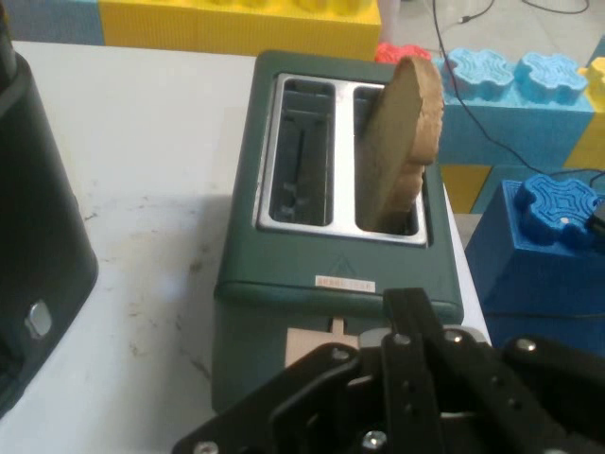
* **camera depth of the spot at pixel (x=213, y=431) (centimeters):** 11
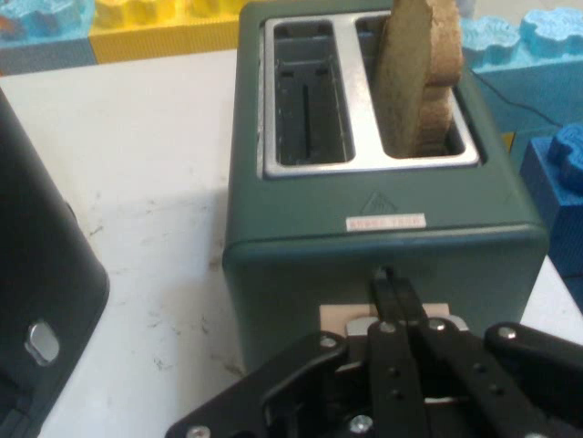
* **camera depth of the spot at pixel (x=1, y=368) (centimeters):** 30
